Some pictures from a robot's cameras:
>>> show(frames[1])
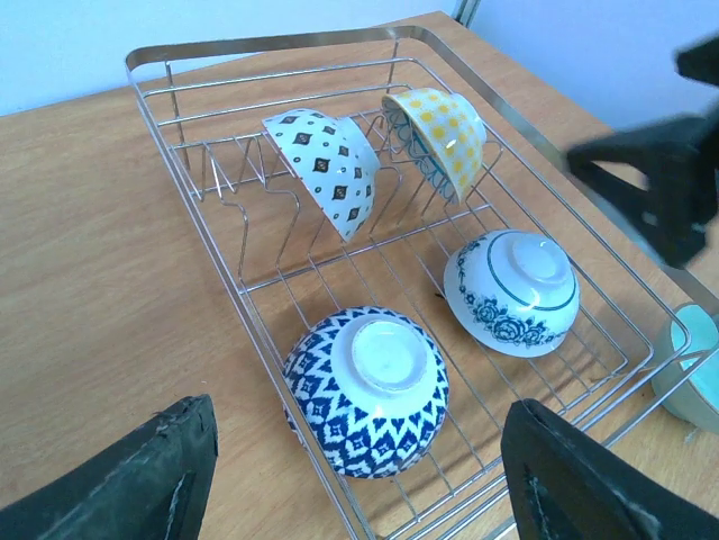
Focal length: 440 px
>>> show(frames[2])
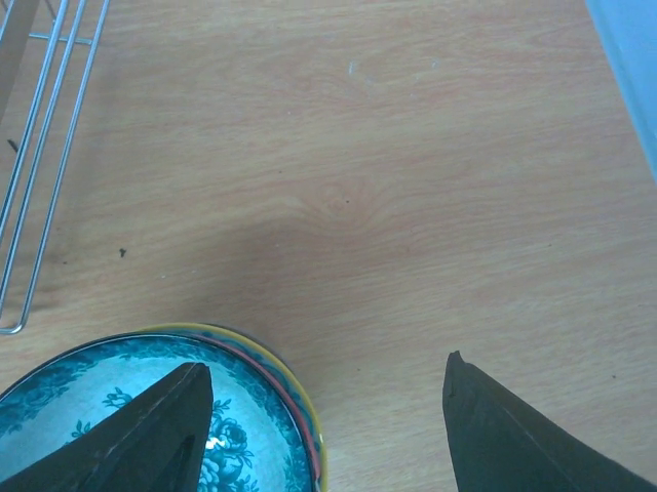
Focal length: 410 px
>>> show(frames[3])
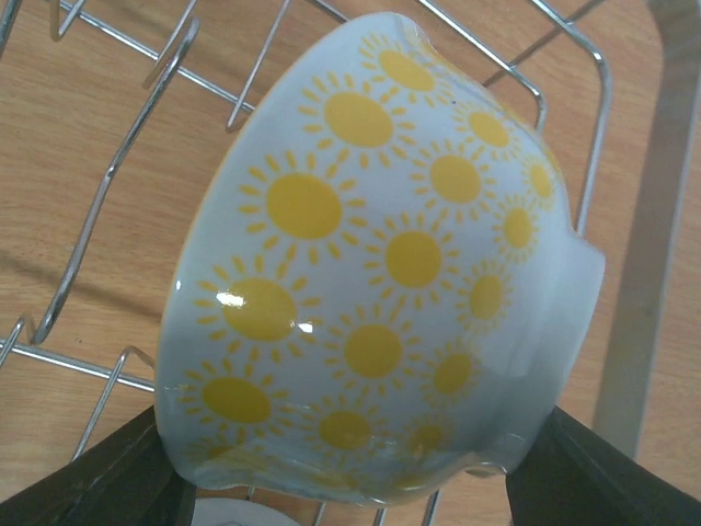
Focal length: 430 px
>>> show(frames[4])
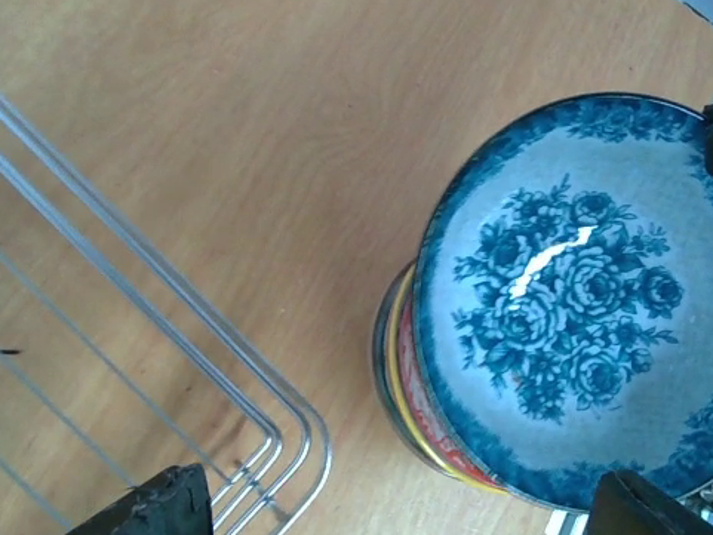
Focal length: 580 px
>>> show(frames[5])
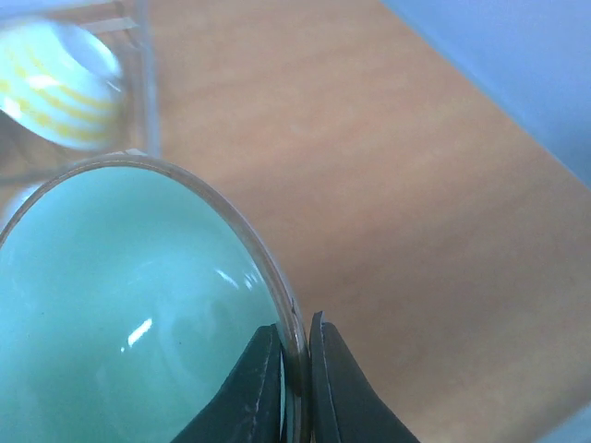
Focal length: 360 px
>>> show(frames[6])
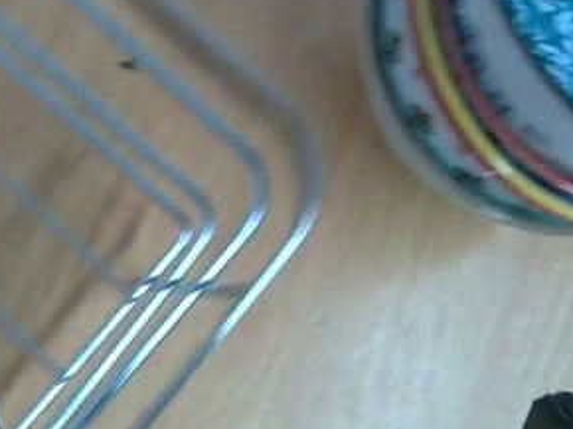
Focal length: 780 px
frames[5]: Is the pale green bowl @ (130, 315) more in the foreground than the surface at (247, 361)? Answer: no
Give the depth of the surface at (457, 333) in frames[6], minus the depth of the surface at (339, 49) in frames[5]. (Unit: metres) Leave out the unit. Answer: -0.176
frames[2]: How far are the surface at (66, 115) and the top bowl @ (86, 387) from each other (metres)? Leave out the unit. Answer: 0.222
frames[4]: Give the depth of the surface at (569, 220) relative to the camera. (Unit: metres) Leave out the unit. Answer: 0.168
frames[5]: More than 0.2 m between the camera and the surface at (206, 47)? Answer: yes
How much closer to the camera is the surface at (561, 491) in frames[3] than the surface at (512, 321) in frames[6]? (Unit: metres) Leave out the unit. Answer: 0.226
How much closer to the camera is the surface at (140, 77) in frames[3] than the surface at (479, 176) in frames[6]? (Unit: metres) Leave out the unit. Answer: 0.034
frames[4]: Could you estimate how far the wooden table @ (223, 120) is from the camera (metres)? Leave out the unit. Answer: 0.344
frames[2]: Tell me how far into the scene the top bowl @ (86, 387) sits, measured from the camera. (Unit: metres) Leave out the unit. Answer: 0.145
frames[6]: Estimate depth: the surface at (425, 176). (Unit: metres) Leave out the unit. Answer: 0.233
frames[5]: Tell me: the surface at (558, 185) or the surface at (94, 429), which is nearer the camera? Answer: surface at (94, 429)
